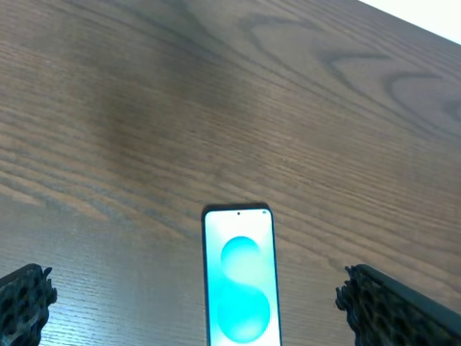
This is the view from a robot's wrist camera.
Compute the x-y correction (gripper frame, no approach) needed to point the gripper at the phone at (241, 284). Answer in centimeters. Right 4.8 centimeters; down 16.2 centimeters.
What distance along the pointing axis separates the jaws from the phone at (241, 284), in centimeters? Around 15.7 centimeters.
